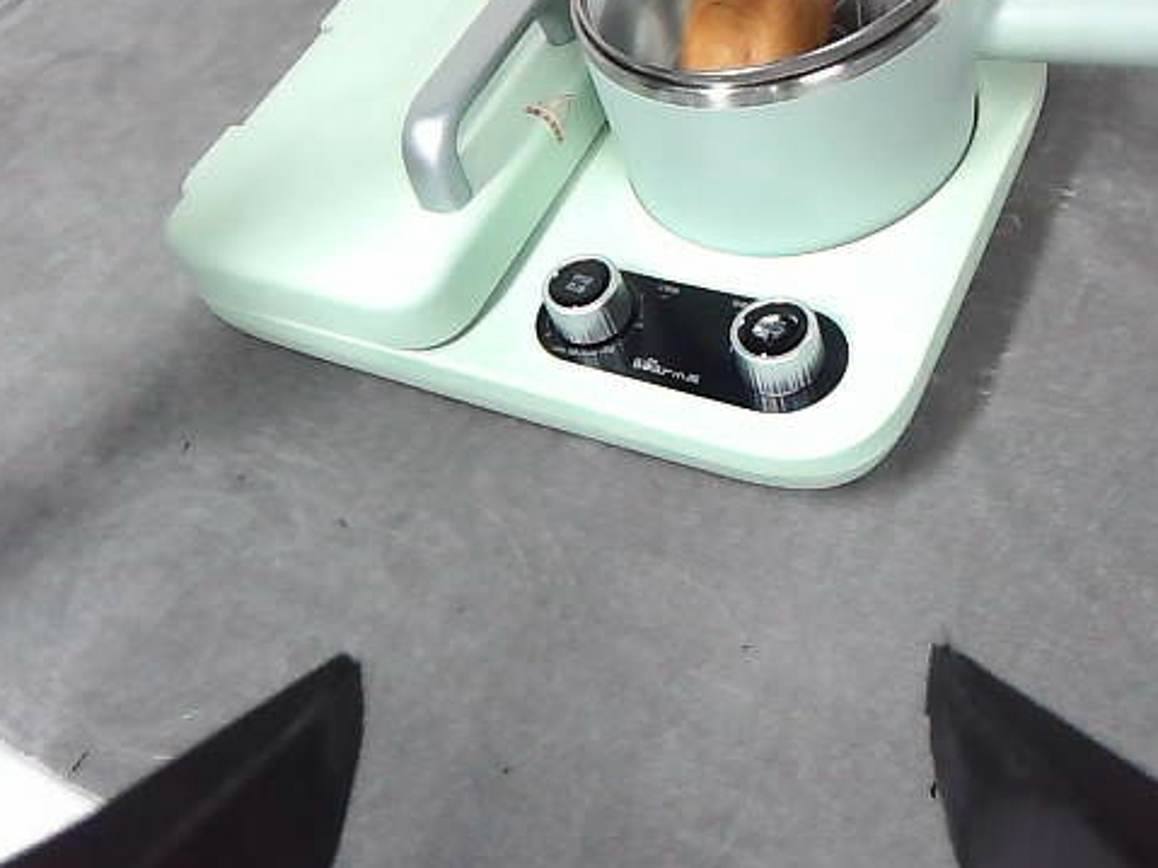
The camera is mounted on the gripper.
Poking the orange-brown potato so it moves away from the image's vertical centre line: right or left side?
left
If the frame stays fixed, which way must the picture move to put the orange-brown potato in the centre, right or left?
left
